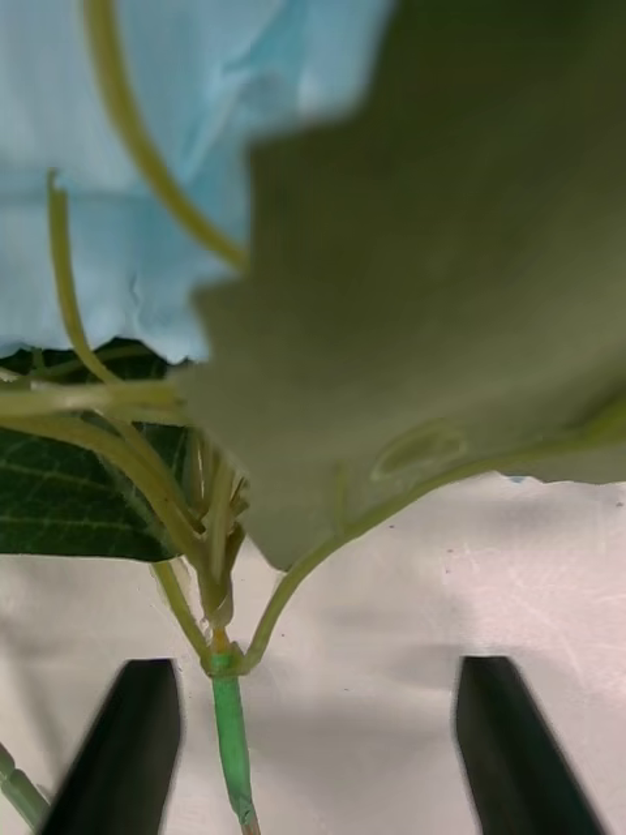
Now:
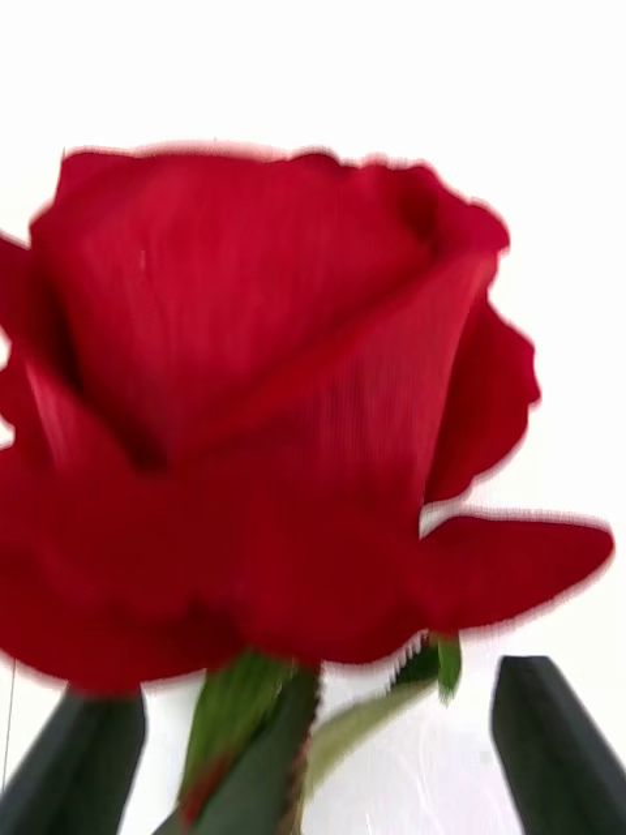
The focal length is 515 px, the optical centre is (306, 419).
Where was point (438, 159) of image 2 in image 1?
out of view
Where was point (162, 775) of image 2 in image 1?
out of view
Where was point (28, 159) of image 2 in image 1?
out of view
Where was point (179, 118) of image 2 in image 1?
out of view
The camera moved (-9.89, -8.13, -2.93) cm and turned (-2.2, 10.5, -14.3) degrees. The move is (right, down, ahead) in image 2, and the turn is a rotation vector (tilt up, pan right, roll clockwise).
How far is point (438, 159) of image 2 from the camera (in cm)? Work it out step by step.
Same point in image 1: out of view, so can't triangulate
Depth ≈ 10.4 cm
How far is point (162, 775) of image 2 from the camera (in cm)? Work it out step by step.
Same point in image 1: out of view, so can't triangulate
Depth ≈ 13.6 cm
